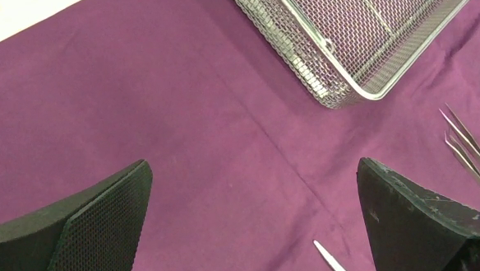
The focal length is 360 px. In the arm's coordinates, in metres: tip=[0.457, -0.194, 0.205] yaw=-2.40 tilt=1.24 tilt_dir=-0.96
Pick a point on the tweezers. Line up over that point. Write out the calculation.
Tweezers: pixel (457, 125)
Spot straight below the gripper: (179, 208)
Offset right in the image ≈ 0.367 m
Offset up in the image ≈ 0.125 m
Image right, in the arm's axes = (cos(yaw), sin(yaw)) = (cos(-2.40), sin(-2.40)) = (-0.737, -0.675)
Image up, in the arm's axes = (-sin(yaw), cos(yaw)) = (0.675, -0.737)
Move = offset right × image right + offset up × image up = 0.367 × (-0.737, -0.675) + 0.125 × (0.675, -0.737) = (-0.186, -0.340) m
New position = tip + move = (0.457, -0.194) + (-0.186, -0.340) = (0.271, -0.534) m
Length of the move = √((-0.186)² + (-0.340)²) = 0.388 m
Lined up already (within 0.02 m)? 0.388 ≥ 0.02, so no
